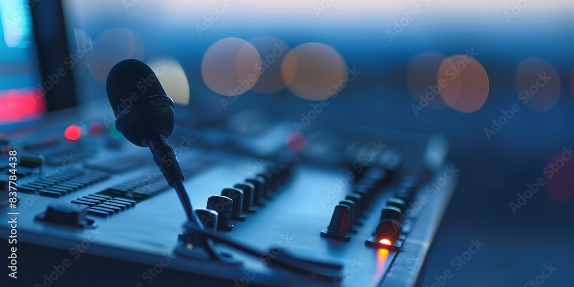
What would you say the width of the fader knob located at (338, 224) is?
Best guess: 1.2 cm.
Say how far the fader knob located at (338, 224) is from the black microphone head located at (139, 101).
That's roughly 15.1 cm.
